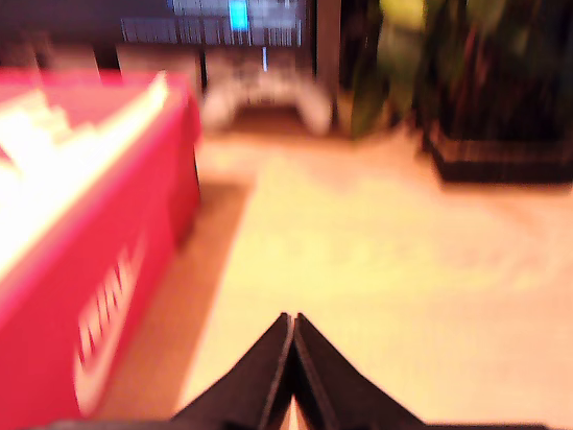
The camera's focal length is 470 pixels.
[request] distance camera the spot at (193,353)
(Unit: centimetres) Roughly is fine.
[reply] Maybe 29 centimetres.
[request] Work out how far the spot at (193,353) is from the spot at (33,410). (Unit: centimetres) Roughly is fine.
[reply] About 11 centimetres apart.
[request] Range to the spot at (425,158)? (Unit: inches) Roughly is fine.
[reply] It's about 19 inches away.
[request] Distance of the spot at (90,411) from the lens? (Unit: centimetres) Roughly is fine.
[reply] About 25 centimetres.
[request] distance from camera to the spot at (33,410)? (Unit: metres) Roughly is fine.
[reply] Somewhere near 0.20 metres.
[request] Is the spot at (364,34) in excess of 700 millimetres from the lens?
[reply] No
